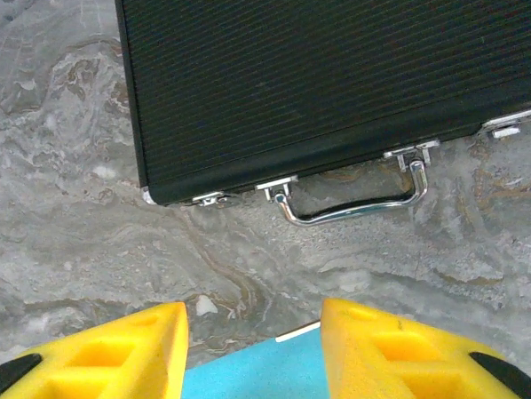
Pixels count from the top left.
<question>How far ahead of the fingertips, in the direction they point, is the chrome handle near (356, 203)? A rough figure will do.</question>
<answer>156mm</answer>
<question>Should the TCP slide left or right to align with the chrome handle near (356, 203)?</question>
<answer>Right</answer>
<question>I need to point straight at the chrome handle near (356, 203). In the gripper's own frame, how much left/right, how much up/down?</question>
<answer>Right 77mm and down 49mm</answer>
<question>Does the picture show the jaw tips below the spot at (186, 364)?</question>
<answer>No</answer>
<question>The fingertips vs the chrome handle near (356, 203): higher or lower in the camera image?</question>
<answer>Lower</answer>
